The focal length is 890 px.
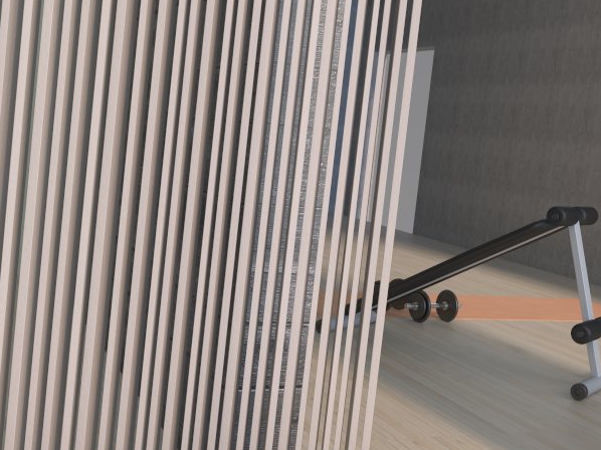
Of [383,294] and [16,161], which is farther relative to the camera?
[383,294]

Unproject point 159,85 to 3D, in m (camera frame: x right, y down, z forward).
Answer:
(-0.24, -0.24, 1.51)

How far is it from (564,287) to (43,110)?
19.2ft

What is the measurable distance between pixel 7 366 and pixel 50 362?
77 millimetres

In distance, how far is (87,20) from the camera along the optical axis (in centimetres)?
145

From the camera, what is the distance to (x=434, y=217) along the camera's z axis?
9354 mm

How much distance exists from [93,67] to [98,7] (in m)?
0.10

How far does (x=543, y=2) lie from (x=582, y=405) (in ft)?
17.5

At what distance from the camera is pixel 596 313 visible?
565cm

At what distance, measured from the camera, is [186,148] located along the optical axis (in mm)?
1569

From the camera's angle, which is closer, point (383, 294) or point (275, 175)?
point (383, 294)

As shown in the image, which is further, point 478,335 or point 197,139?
point 478,335

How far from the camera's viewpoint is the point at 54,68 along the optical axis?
1460mm

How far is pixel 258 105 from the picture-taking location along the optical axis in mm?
1582

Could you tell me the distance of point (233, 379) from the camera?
1.63 meters

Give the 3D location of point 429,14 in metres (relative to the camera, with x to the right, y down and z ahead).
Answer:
(1.42, -2.31, 9.70)

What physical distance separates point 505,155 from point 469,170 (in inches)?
22.9

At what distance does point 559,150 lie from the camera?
7580 mm

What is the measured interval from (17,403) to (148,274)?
30 cm

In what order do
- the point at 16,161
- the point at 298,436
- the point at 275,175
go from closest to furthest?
the point at 16,161
the point at 298,436
the point at 275,175

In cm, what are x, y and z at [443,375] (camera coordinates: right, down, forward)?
(59, 62, 368)

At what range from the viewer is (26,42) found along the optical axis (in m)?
1.41

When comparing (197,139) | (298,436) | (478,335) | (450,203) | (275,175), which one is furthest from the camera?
(450,203)
